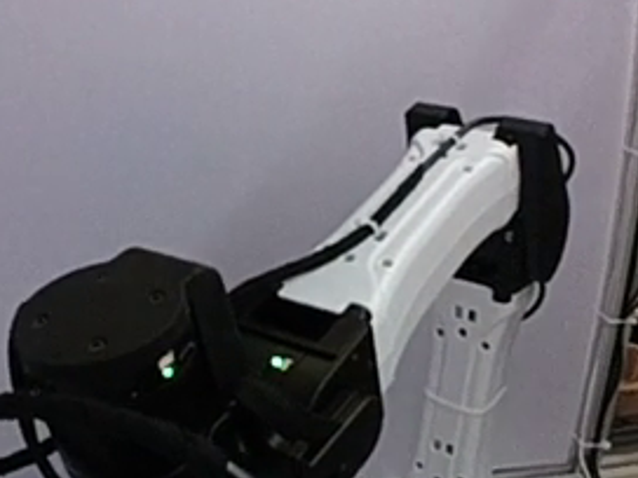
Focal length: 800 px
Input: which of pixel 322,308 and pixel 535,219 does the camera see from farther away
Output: Pixel 535,219
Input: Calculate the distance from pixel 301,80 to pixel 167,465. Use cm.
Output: Approximately 51.2cm
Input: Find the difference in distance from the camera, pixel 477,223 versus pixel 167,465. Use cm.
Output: Approximately 20.0cm
